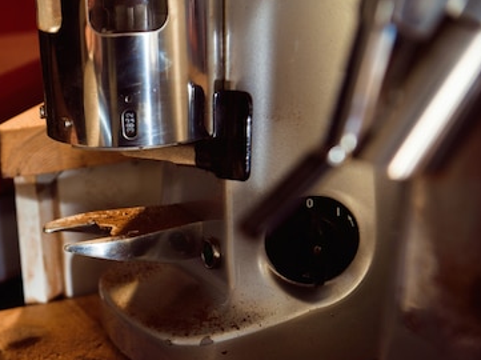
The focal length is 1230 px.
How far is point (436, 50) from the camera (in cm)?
47.1
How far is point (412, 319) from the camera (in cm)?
52.1
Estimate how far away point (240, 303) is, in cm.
74.6
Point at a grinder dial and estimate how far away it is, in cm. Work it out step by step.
Location: (313, 242)
Opposite edges: (275, 270), (352, 214)
Span in pixels = sqrt((352 - 275)**2 + (270 - 214)**2) = 95 px
Real span ~ 5.6 cm
Depth = focal length * real span / span in pixels = 1230 * 5.6 / 95 = 72.5 cm
